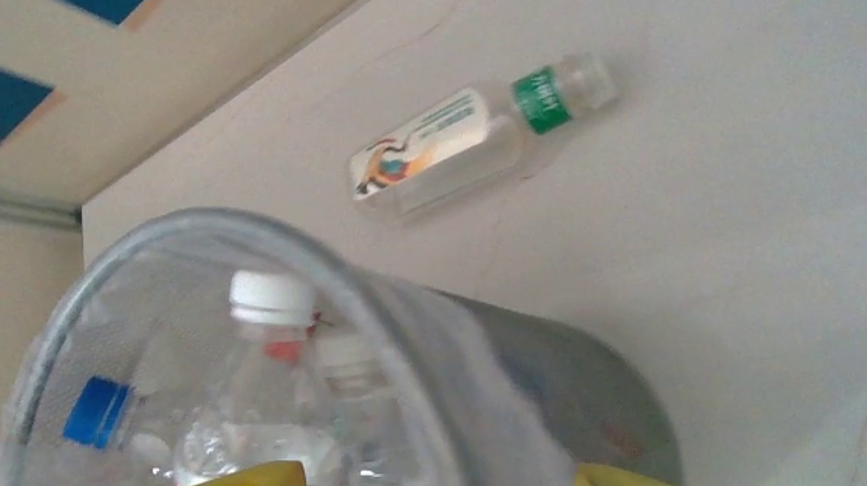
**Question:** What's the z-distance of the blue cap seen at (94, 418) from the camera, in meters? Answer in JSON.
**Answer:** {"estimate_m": 0.26}

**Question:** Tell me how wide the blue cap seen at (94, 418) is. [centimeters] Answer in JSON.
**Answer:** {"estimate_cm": 2}

